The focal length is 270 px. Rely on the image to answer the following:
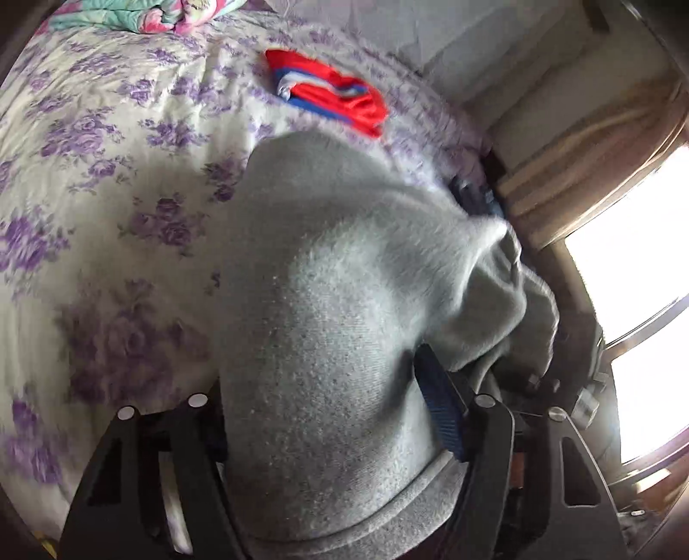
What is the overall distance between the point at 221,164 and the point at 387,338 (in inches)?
6.94

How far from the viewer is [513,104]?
740 mm

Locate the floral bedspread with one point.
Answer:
[107, 151]

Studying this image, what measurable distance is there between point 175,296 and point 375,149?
382mm

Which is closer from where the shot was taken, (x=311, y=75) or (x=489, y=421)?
(x=489, y=421)

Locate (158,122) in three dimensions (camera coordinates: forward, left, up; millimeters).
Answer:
(146, 151, 131)

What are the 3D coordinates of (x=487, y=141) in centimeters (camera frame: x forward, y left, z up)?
(81.2, -56.4, 55.4)

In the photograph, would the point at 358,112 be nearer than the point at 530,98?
Yes

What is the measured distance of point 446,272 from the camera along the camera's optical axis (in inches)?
4.32

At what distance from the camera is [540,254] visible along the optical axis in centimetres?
77.0

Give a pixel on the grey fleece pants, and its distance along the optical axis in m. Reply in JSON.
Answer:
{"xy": [344, 301], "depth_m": 0.090}

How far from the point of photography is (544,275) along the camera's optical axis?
773 millimetres

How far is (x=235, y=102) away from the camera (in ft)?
0.725

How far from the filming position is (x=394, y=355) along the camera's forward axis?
9.9 centimetres

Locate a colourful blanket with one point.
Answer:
[163, 13]

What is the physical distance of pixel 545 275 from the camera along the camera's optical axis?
76.9 centimetres

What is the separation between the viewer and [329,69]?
367 millimetres

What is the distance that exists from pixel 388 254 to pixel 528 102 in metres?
1.182

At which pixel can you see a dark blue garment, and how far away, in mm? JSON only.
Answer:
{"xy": [474, 194], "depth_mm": 602}

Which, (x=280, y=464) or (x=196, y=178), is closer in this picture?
(x=280, y=464)

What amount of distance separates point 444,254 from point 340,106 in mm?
346
